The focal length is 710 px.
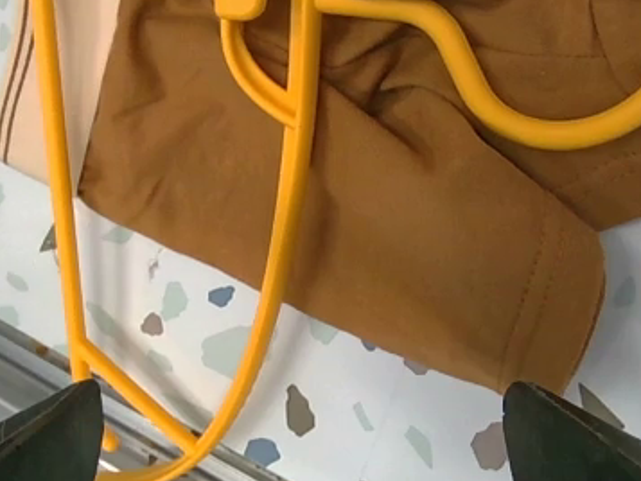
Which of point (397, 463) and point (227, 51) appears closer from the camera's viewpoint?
point (227, 51)

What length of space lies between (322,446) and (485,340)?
86 millimetres

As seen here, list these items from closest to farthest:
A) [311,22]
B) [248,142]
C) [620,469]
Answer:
[620,469], [311,22], [248,142]

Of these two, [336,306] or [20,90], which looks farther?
[20,90]

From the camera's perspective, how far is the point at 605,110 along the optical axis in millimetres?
169

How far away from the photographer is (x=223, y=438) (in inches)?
10.13

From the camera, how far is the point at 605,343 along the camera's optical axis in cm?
18.9

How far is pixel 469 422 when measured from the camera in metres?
0.213

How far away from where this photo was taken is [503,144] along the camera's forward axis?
17.7cm

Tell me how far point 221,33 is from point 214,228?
6.0 centimetres

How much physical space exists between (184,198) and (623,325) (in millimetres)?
135

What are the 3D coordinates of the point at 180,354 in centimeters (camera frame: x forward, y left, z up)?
(25.5, 5.1, -4.2)

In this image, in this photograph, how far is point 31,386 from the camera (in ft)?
1.000

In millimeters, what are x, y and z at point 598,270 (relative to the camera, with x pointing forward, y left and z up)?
(162, -63, -7)

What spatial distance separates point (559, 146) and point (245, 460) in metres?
0.160

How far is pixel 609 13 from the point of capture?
0.529 ft

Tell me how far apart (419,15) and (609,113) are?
48mm

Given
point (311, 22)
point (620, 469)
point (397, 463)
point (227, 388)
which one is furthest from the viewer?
point (227, 388)

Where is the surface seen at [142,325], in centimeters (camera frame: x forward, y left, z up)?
(25.9, 6.6, -3.2)

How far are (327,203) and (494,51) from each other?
0.184 feet

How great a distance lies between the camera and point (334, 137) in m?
0.187

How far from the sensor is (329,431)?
0.236 m

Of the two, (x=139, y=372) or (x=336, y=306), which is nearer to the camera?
(x=336, y=306)
